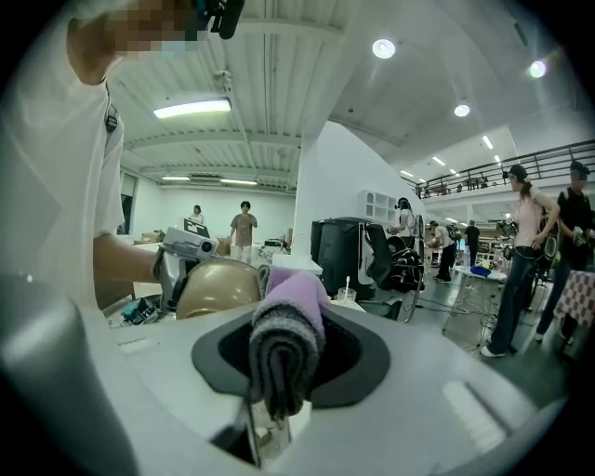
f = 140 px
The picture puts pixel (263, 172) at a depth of 395 centimeters.
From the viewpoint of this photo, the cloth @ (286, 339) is 7 centimeters away.
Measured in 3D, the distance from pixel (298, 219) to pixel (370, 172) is 238 centimeters.
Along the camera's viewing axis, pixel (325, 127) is 277 centimeters out.
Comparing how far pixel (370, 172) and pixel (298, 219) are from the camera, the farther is pixel (370, 172).
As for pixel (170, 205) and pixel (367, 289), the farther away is pixel (170, 205).
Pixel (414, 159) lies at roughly 511 centimeters from the camera.
